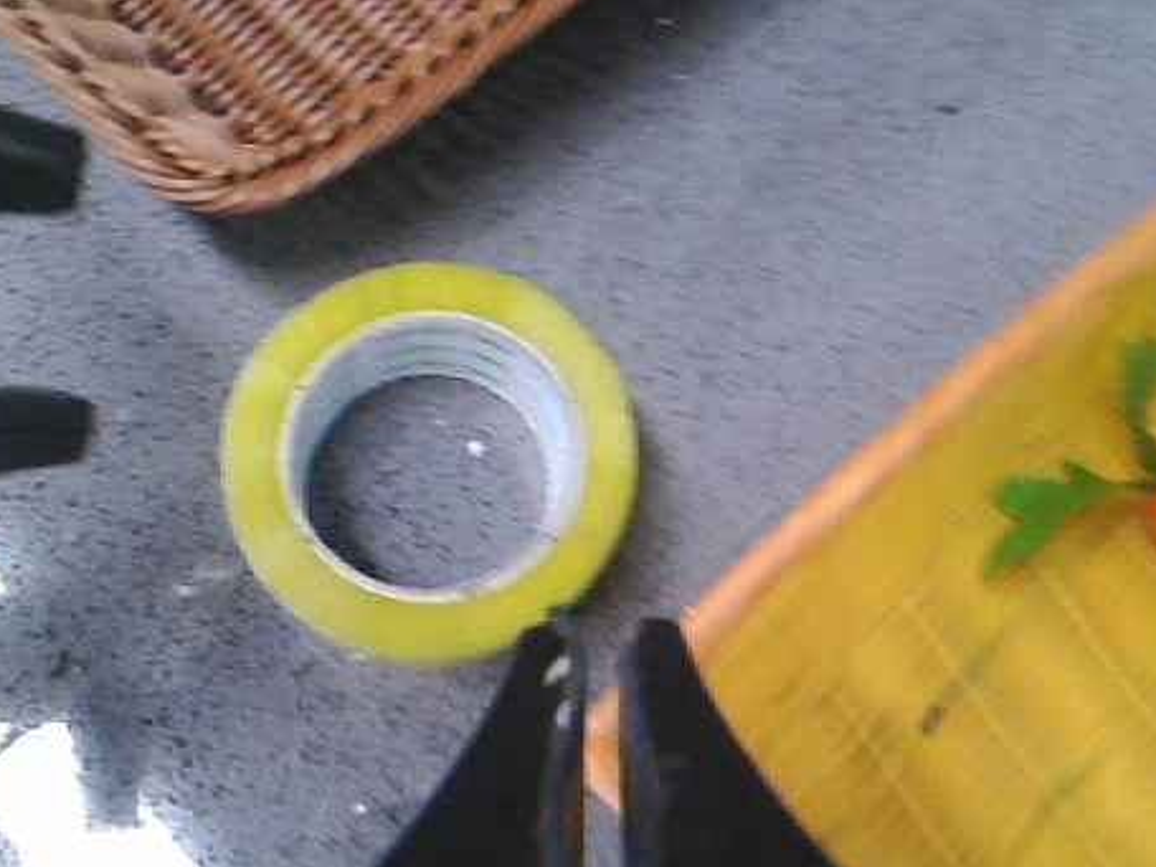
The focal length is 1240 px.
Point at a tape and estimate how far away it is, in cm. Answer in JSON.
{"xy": [411, 320], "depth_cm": 34.9}
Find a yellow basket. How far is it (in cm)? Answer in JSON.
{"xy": [1093, 769], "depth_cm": 36.8}
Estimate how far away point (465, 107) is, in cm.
42.1
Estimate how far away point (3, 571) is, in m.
0.35
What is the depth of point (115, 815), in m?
0.34
